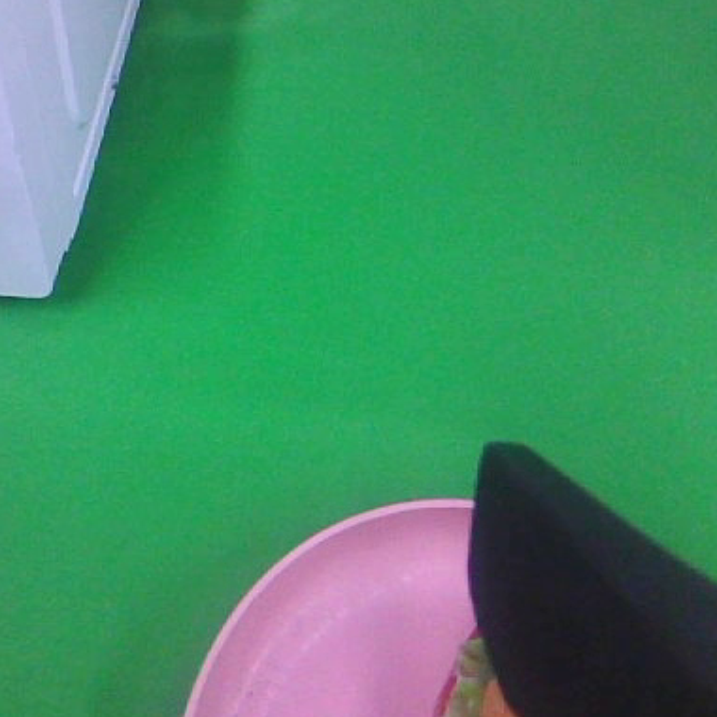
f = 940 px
what is distance of the pink plate @ x=346, y=640 to the camera
Tell me briefly.
It's about 35.4 cm away.
For a straight-on approach to the pink plate @ x=346, y=640, what lateral and vertical repositioning does the gripper need first? Reply in plain English.
4.9 cm right and 18.8 cm down in the end effector's frame.
